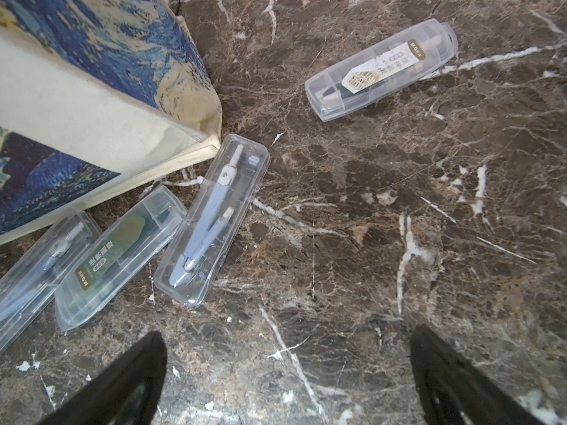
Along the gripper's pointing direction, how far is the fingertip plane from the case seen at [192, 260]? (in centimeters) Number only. 10.3
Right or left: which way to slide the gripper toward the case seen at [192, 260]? left
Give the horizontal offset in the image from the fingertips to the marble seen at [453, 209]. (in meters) right: 0.130
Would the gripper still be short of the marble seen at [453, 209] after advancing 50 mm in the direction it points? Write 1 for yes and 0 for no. 1
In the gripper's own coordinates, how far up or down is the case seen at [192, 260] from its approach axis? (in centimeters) down: 4.9
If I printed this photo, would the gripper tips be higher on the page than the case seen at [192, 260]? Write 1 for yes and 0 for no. 0
